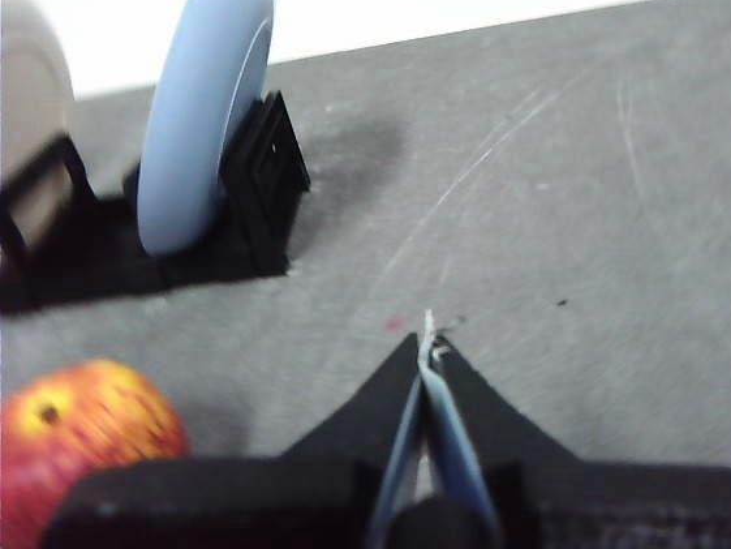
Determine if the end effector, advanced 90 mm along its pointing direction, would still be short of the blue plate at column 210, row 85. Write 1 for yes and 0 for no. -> 1
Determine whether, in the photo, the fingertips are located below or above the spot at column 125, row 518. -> above
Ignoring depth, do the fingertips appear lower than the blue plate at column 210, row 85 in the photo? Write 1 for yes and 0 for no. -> 1
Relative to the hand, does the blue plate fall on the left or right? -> left
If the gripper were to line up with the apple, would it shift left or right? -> left
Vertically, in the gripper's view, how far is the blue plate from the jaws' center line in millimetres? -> 36 mm up
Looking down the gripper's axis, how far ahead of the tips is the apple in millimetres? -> about 66 mm
